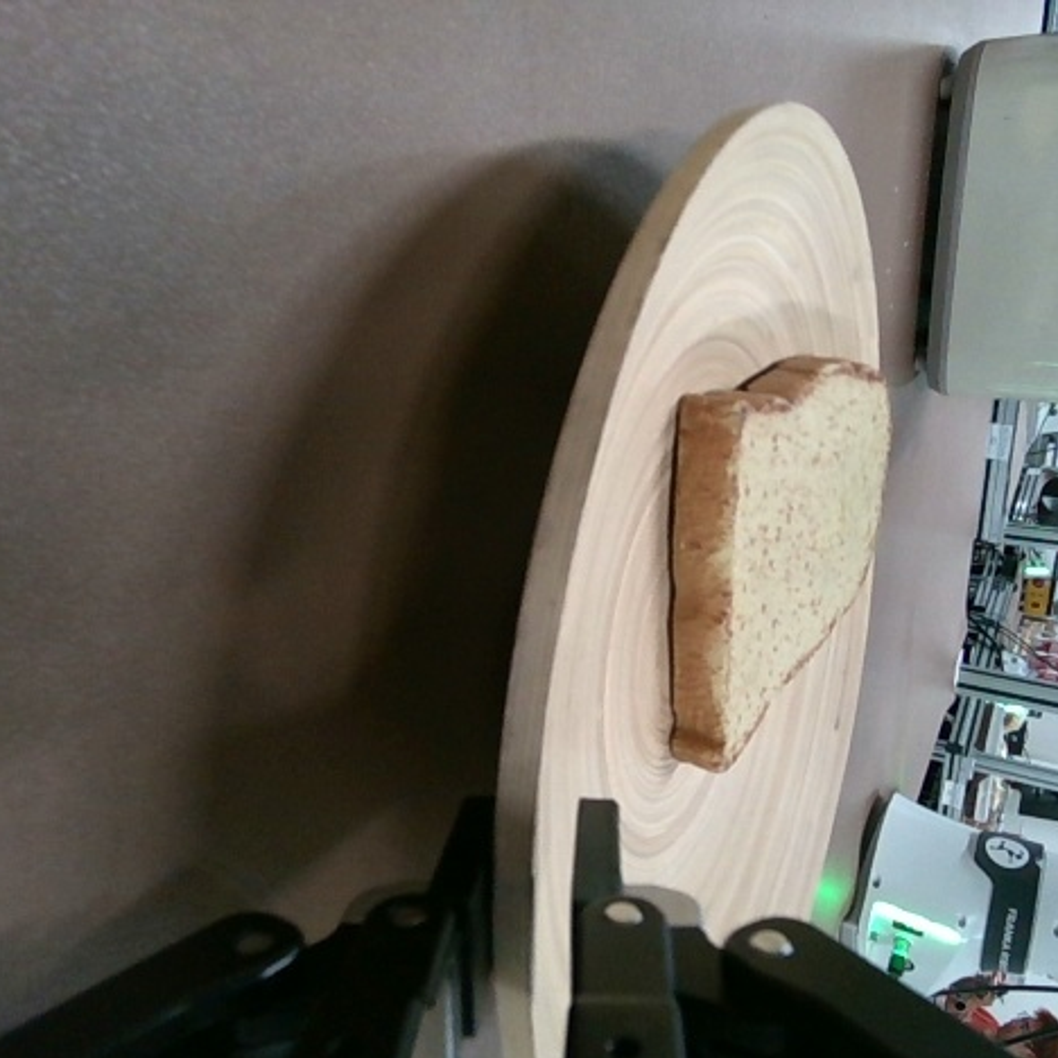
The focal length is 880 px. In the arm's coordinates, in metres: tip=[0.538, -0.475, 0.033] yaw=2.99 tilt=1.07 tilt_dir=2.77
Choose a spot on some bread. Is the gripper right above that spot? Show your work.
Bread: at (781, 457)
Going straight down, the gripper lands at: (390, 830)
Offset right in the picture ≈ 0.125 m
Offset up in the picture ≈ 0.062 m
Picture right, in the arm's axes = (cos(yaw), sin(yaw)) = (cos(2.99), sin(2.99)) = (-0.989, 0.151)
Picture up, in the arm's axes = (-sin(yaw), cos(yaw)) = (-0.151, -0.989)
Move = offset right × picture right + offset up × picture up = 0.125 × (-0.989, 0.151) + 0.062 × (-0.151, -0.989) = (-0.133, -0.042) m
New position = tip + move = (0.538, -0.475) + (-0.133, -0.042) = (0.405, -0.517) m
Length of the move = √((-0.133)² + (-0.042)²) = 0.139 m
Lined up (within 0.02 m)? 0.139 ≥ 0.02, so no
